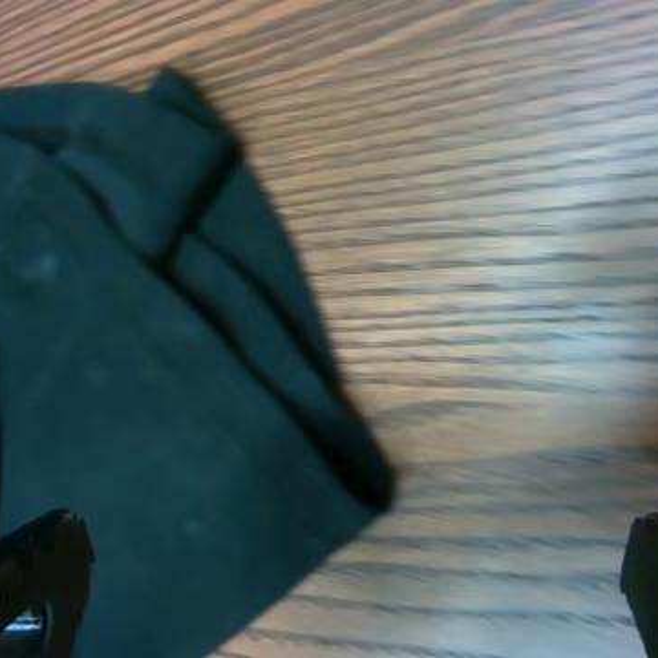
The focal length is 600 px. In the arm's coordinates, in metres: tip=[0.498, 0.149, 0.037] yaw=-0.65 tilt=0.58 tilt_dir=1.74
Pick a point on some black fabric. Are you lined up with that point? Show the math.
Black fabric: at (72, 359)
Where the gripper would land: (443, 470)
Gap right in the picture ≈ -0.108 m
Gap up in the picture ≈ 0.021 m
Picture right, in the arm's axes = (cos(yaw), sin(yaw)) = (cos(-0.65), sin(-0.65)) = (0.796, -0.605)
Picture up, in the arm's axes = (-sin(yaw), cos(yaw)) = (0.605, 0.796)
Move = gap right × picture right + gap up × picture up = -0.108 × (0.796, -0.605) + 0.021 × (0.605, 0.796) = (-0.073, 0.082) m
Goal = tip + move = (0.498, 0.149) + (-0.073, 0.082) = (0.425, 0.231) m
Length of the move = √((-0.073)² + 0.082²) = 0.110 m
Lined up (within 0.02 m)? 0.110 ≥ 0.02, so no
